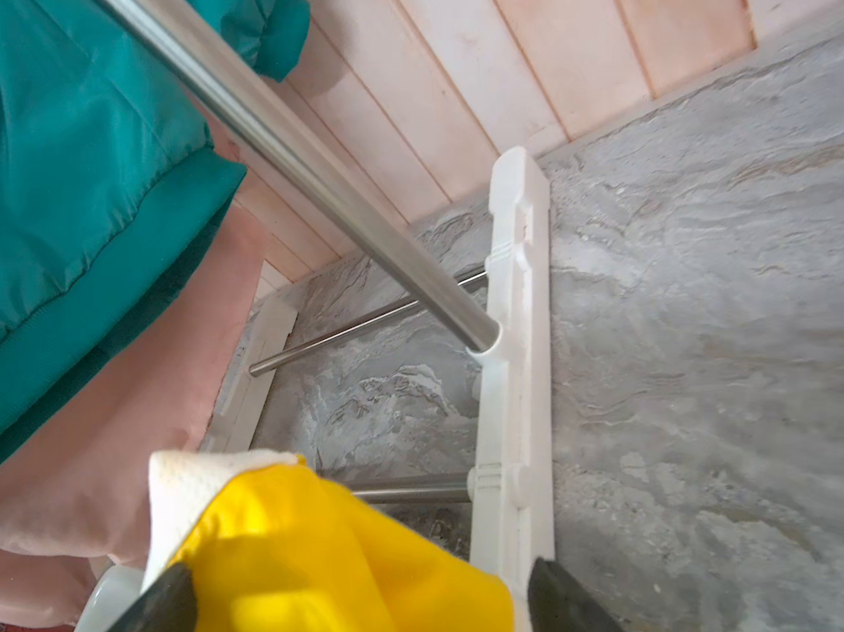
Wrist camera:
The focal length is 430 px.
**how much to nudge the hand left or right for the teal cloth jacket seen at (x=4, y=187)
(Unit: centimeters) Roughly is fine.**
left 23 cm

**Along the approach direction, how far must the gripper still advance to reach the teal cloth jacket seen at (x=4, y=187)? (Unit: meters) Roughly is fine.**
0.22 m

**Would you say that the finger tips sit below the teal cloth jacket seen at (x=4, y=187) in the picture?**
yes

